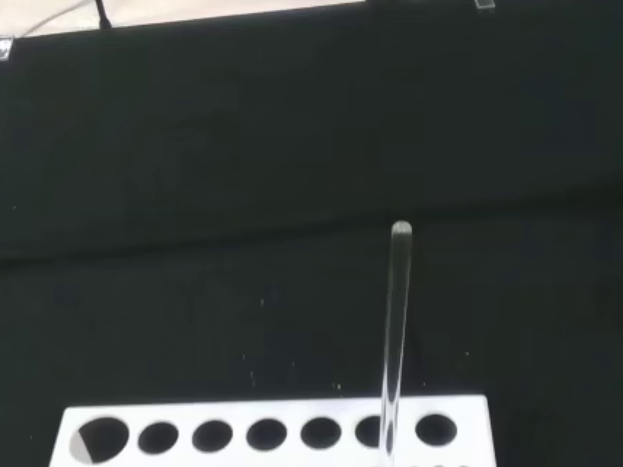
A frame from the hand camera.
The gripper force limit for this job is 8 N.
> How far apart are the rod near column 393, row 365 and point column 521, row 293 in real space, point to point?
0.282 m
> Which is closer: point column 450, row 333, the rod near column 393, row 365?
The rod near column 393, row 365
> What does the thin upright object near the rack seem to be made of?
It seems to be made of clear glass or a similar transparent material.
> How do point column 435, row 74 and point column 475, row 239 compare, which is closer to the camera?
Point column 475, row 239
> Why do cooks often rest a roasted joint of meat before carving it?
Resting helps the meat hold on to more of its juices when it is cut.
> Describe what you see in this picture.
A thin clear rod stands upright at a white rack with a row of round holes, in front of a dark cloth-like surface with a pale strip at the top left.
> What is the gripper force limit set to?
The gripper force limit is set to 8 N.
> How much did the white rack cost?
The photo doesn't show a price, so I can't tell what it cost.
